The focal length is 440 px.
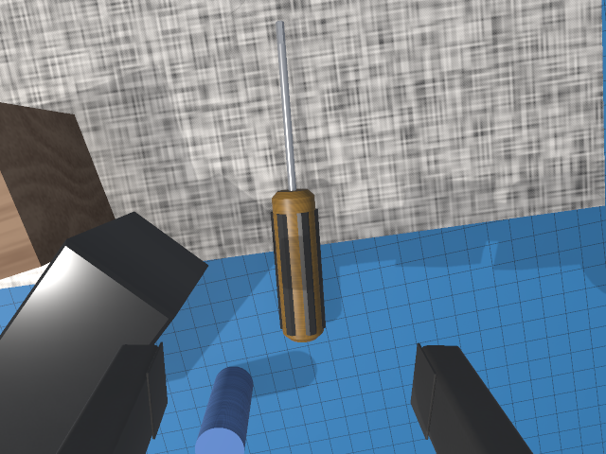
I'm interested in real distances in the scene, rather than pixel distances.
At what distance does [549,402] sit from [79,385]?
24.3cm

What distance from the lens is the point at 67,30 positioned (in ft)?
0.684

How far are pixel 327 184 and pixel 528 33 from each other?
0.394ft

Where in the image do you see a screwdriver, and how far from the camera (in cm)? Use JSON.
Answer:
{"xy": [295, 237], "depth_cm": 20.8}

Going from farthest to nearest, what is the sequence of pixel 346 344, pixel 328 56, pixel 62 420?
1. pixel 346 344
2. pixel 328 56
3. pixel 62 420

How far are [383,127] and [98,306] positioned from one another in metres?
0.154

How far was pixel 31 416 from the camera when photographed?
0.532ft

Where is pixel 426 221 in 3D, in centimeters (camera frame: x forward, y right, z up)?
(23.2, 6.4, 0.3)

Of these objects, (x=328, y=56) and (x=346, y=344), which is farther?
(x=346, y=344)

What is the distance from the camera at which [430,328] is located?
0.799 ft

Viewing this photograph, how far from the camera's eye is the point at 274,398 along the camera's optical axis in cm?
24.7

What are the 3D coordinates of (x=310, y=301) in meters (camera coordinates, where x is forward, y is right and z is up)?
(0.214, 0.003, -0.036)

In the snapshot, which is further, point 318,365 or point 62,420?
point 318,365

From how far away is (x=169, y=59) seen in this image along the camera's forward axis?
0.213m

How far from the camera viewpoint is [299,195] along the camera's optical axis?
207mm

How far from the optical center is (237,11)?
21.0 cm

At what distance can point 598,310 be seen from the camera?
0.246 meters

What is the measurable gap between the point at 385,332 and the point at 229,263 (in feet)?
0.304

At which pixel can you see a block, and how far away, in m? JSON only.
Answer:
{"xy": [71, 337], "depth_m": 0.157}

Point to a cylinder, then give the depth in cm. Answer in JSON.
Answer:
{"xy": [226, 413], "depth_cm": 19.9}
